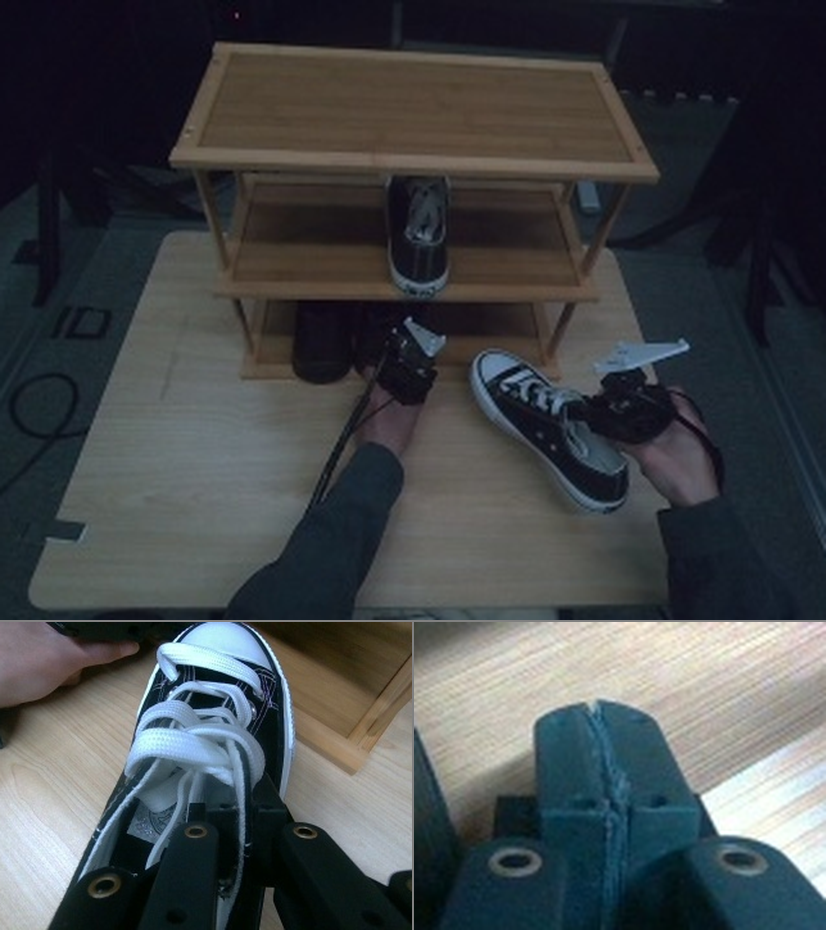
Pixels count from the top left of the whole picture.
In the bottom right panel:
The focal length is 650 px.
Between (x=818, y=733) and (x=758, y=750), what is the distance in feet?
0.035

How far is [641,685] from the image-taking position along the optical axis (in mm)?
133

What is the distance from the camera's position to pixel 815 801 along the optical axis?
11.8 cm

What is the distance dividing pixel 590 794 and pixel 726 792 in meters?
0.044

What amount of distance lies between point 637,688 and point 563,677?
0.051 feet

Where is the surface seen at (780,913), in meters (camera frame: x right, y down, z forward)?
(0.015, 0.013, 0.065)

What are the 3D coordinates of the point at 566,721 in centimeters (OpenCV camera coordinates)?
(-0.8, -0.8, 9.3)

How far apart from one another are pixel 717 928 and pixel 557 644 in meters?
0.088

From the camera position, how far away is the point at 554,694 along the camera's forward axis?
0.131m

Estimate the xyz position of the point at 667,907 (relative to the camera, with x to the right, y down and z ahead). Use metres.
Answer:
(0.005, 0.016, 0.079)

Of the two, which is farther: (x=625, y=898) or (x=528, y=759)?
(x=528, y=759)

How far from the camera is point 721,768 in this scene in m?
0.124

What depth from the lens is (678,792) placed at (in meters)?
0.079

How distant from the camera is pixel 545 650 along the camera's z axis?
0.448ft

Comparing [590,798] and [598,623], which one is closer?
[590,798]

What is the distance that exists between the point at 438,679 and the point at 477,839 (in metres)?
0.046

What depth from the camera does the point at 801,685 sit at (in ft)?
0.441

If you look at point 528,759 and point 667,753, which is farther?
point 528,759

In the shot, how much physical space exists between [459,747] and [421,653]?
0.027 m

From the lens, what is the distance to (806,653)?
0.456 feet

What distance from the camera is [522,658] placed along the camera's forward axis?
135 mm
